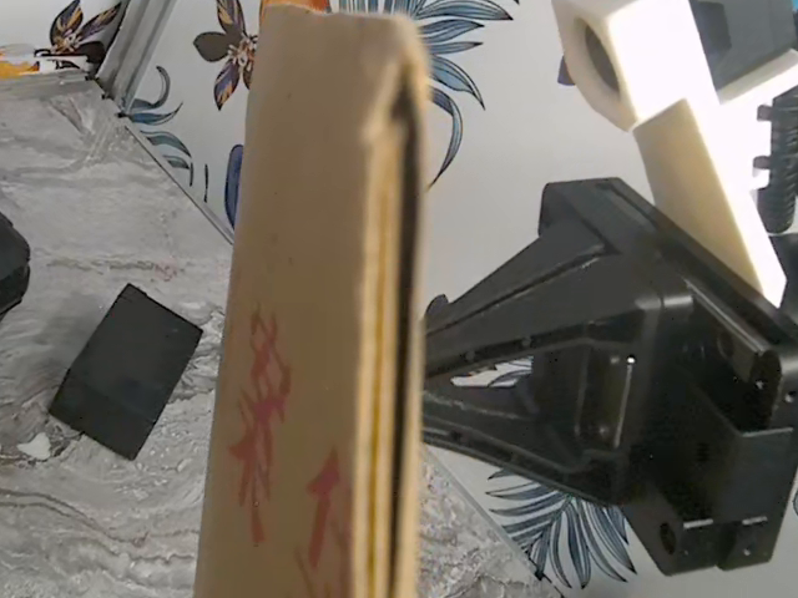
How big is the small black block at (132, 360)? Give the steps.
Physical size ~ 10.8 cm
Opposite edges: (90, 435), (164, 306)
Size in pixels = sqrt((164 - 90)**2 + (435 - 306)**2) = 149 px
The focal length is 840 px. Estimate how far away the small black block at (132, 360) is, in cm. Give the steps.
Distance = focal length * physical size / size in pixels = 840 * 10.8 / 149 = 60.9 cm
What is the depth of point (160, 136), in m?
0.965
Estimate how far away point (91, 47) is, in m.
0.951
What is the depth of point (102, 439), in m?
0.585
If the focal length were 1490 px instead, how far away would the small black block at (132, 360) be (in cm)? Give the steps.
Distance = focal length * physical size / size in pixels = 1490 * 10.8 / 149 = 108.0 cm
